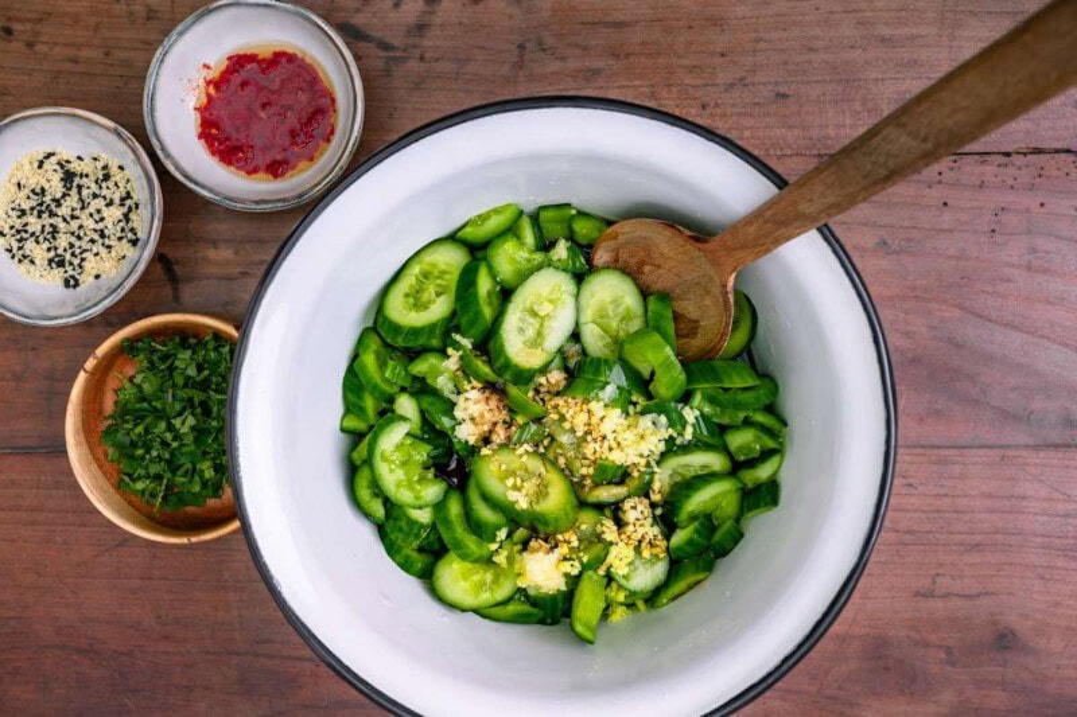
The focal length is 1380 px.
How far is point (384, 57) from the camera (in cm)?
61.4
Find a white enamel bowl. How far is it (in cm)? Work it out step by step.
Location: (537, 658)
Edge pixels: (241, 357), (882, 497)
Span in the image = sqrt((882 - 241)^2 + (497 - 357)^2) = 656 px
Actual span ≈ 24.6 cm
Distance = focal length * actual span / span in the image = 1380 * 24.6 / 656 = 51.8 cm
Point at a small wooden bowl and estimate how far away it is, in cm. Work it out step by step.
Location: (94, 456)
Edge pixels: (119, 332), (154, 540)
Span in the image = sqrt((154 - 119)^2 + (540 - 332)^2) = 211 px
Actual span ≈ 9.3 cm
Distance = focal length * actual span / span in the image = 1380 * 9.3 / 211 = 60.8 cm
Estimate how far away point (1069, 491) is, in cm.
62.4
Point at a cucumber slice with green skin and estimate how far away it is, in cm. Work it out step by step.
Location: (533, 326)
Edge pixels: (505, 380), (563, 272)
Span in the image = sqrt((563 - 505)^2 + (380 - 272)^2) = 123 px
Actual span ≈ 4.8 cm
Distance = focal length * actual span / span in the image = 1380 * 4.8 / 123 = 53.9 cm
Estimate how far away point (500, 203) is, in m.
0.552
